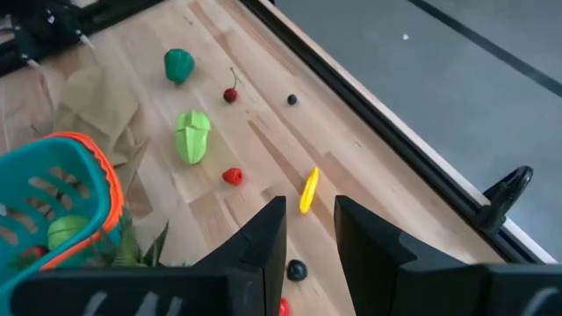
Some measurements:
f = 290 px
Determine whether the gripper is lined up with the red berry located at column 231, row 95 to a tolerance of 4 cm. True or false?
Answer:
False
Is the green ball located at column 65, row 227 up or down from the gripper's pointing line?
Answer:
Down
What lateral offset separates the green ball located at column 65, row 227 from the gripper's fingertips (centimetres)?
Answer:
28 cm to the left
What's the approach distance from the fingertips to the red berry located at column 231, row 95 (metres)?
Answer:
0.37 m
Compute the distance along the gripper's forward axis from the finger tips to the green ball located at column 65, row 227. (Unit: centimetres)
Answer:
20 cm
